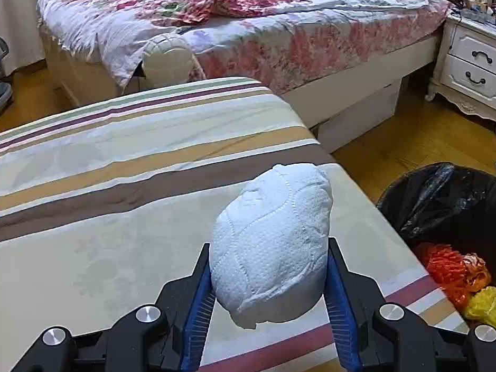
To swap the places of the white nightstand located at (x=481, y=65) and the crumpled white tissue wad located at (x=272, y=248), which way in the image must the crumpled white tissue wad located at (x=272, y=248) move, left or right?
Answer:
right
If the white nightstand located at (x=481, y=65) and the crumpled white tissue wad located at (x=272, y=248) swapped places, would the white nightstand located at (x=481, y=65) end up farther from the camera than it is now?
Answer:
no
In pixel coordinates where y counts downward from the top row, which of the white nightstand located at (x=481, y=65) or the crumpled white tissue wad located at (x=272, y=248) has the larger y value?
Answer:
the crumpled white tissue wad
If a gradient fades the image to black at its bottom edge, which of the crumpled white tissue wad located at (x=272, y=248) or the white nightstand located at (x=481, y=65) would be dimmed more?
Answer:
the crumpled white tissue wad
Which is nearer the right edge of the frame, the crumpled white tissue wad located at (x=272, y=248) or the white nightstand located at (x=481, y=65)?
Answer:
the white nightstand
